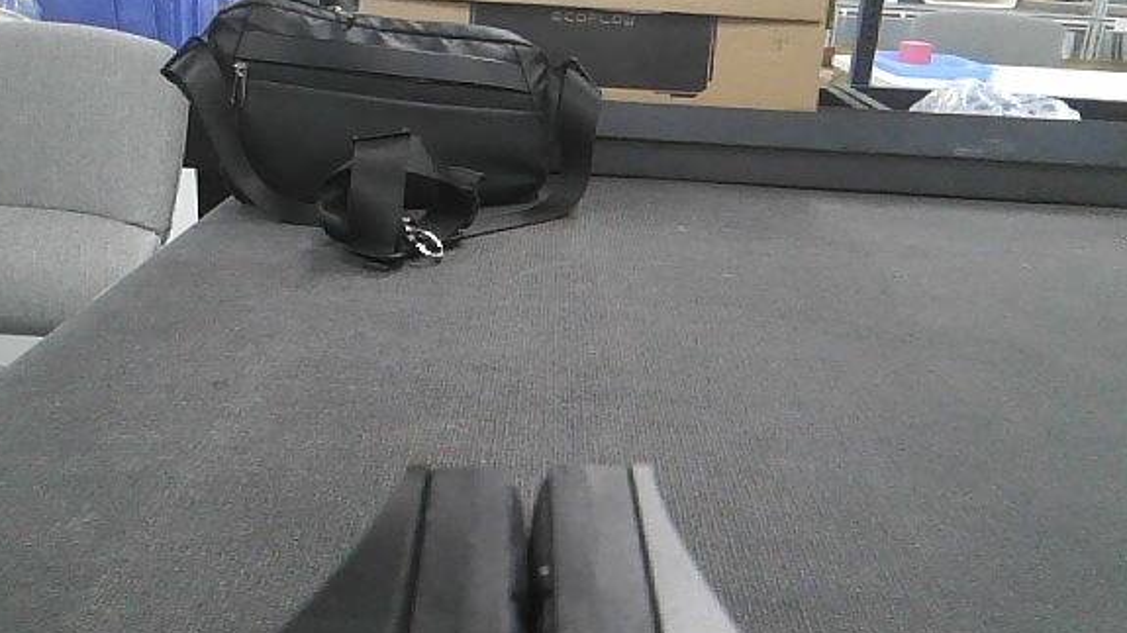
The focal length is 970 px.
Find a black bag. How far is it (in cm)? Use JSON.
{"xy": [347, 122], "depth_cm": 77.7}
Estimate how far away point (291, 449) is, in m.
0.440
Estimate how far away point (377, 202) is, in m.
0.655
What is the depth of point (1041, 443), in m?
0.477
